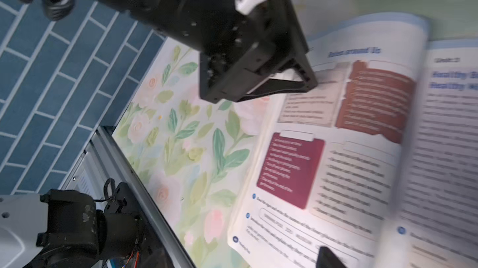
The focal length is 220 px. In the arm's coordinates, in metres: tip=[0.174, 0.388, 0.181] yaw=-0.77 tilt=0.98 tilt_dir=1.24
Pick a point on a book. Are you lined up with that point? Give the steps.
Book: at (398, 171)
Where the gripper would land if it went straight down: (320, 237)
Error right in the image ≈ 0.076 m
Error up in the image ≈ 0.054 m
Image right, in the arm's axes = (cos(yaw), sin(yaw)) = (cos(-0.77), sin(-0.77)) = (0.718, -0.696)
Image up, in the arm's axes = (-sin(yaw), cos(yaw)) = (0.696, 0.718)
Move = error right × image right + error up × image up = 0.076 × (0.718, -0.696) + 0.054 × (0.696, 0.718) = (0.092, -0.014) m
Target = tip + move = (0.174, 0.388) + (0.092, -0.014) = (0.266, 0.374) m
Distance to move = √(0.092² + (-0.014)²) = 0.093 m
Lined up (within 0.02 m)? 0.093 ≥ 0.02, so no
